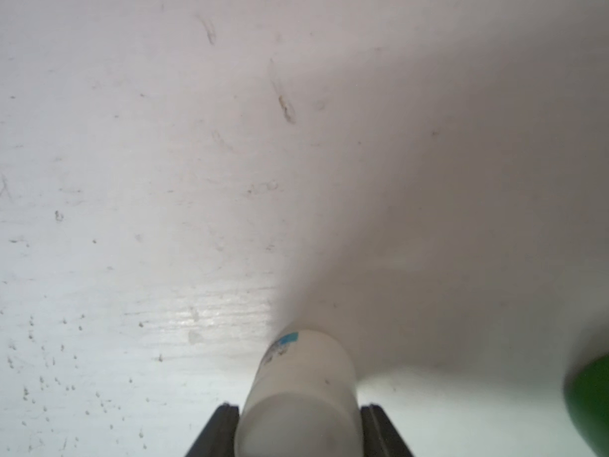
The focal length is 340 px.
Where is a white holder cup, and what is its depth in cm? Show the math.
Position in the image: (299, 437)
Opposite edges: (240, 419), (360, 419)
Apparent size = 360 - 240 = 120 px
Actual size ≈ 3.1 cm
Depth = focal length * actual size / apparent size = 340 * 3.1 / 120 = 8.8 cm
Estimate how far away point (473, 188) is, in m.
0.10
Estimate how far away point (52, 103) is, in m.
0.11
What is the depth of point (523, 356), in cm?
10.7
